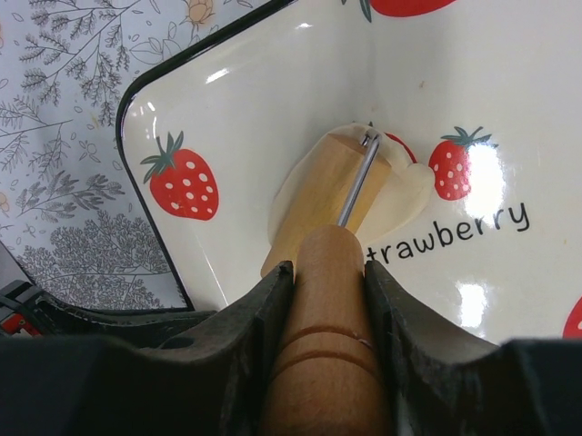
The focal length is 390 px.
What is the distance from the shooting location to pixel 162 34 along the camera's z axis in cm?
26.6

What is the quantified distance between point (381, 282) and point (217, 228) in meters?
0.185

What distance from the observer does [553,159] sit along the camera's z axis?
200 millimetres

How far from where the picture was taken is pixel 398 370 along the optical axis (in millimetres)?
81

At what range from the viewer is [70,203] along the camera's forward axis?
1.062 feet

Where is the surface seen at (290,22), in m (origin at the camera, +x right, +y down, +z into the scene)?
(0.000, -0.116, 0.235)

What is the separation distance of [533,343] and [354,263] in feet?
0.354

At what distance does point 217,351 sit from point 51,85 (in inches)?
12.25

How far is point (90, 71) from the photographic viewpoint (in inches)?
11.45

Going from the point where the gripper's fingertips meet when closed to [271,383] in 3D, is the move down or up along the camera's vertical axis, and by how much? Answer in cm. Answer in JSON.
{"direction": "down", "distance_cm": 2.0}

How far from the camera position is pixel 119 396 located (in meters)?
0.040

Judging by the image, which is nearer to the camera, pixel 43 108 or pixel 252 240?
pixel 252 240

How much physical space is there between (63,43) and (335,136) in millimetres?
212

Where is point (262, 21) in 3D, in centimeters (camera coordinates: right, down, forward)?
(-1.7, -11.9, 24.0)

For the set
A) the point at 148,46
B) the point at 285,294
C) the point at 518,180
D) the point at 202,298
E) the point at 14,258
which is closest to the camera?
the point at 285,294

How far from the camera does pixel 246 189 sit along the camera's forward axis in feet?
0.881

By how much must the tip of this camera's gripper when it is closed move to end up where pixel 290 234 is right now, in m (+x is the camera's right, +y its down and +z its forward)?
(-0.014, -0.010, 0.080)

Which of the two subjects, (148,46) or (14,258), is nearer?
(148,46)

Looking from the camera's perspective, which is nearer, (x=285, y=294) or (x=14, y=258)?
(x=285, y=294)

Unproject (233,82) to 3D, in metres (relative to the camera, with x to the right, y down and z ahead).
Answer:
(-0.036, -0.086, 0.255)

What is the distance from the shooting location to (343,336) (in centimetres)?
10.0

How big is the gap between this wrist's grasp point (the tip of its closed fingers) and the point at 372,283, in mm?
31

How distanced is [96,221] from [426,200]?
0.811 feet

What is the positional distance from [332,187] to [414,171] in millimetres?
50

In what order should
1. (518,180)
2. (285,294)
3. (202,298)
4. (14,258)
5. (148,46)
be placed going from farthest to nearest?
(14,258) → (202,298) → (148,46) → (518,180) → (285,294)

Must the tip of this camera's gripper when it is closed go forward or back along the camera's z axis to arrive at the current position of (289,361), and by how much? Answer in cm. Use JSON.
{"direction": "back", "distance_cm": 5.2}

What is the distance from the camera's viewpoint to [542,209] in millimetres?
207
